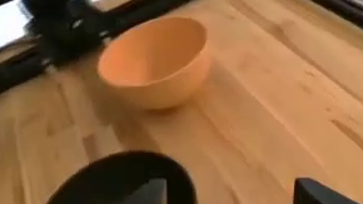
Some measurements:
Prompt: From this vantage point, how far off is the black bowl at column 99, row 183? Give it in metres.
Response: 0.414

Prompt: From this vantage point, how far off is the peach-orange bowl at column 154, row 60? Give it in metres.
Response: 0.598

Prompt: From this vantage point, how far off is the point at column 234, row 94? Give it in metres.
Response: 0.539

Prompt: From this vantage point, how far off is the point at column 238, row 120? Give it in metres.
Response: 0.501

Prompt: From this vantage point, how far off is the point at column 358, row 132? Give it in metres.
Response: 0.434

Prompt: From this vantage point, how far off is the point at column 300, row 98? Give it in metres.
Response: 0.498

